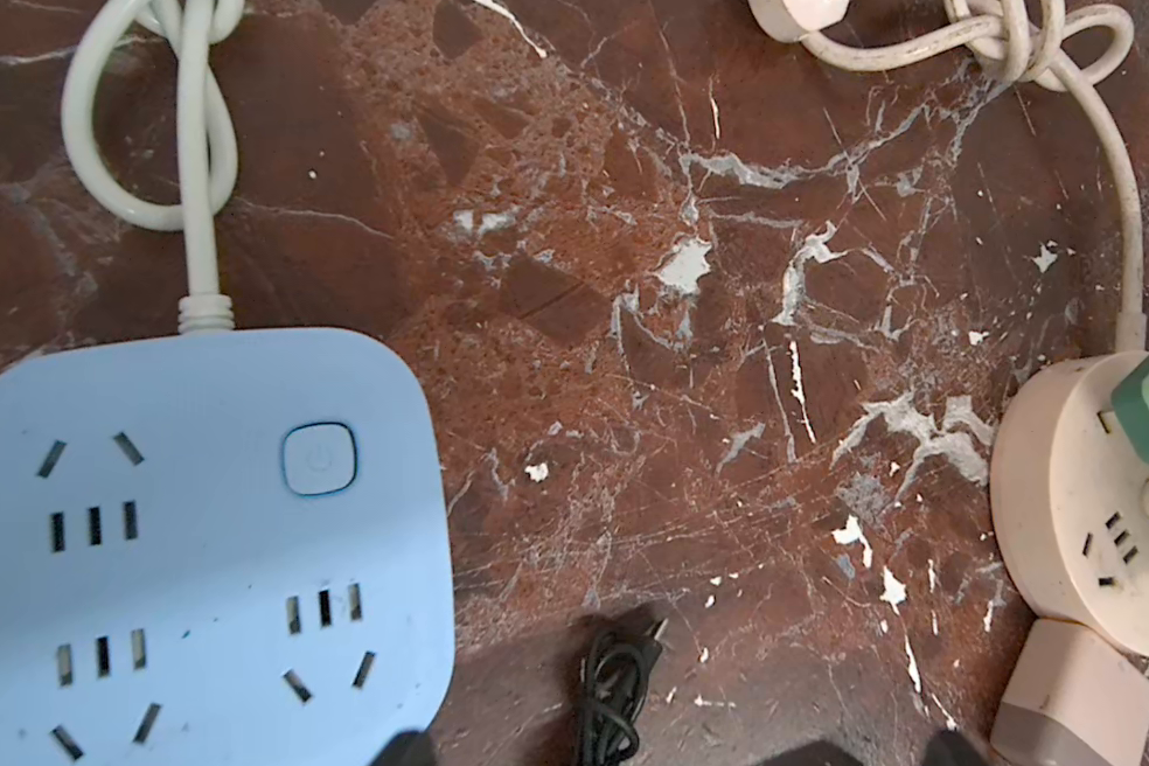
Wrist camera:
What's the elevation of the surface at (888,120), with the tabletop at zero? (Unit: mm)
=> Measured up from the tabletop, the surface at (888,120) is at 0 mm.
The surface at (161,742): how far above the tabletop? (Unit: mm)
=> The surface at (161,742) is 31 mm above the tabletop.
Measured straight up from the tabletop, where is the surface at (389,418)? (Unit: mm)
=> Relative to the tabletop, the height of the surface at (389,418) is 30 mm.
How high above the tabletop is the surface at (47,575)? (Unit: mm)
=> Measured up from the tabletop, the surface at (47,575) is at 31 mm.
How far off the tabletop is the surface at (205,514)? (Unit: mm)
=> The surface at (205,514) is 31 mm above the tabletop.
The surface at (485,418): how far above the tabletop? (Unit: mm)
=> Measured up from the tabletop, the surface at (485,418) is at 0 mm.
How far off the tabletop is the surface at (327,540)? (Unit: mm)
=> Relative to the tabletop, the height of the surface at (327,540) is 31 mm.
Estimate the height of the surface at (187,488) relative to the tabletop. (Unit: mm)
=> Measured up from the tabletop, the surface at (187,488) is at 31 mm.
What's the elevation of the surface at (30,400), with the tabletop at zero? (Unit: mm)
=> Relative to the tabletop, the height of the surface at (30,400) is 30 mm.
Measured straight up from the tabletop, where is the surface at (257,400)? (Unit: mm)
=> The surface at (257,400) is 31 mm above the tabletop.
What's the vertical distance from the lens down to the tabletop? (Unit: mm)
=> The lens's height over the tabletop is 233 mm.
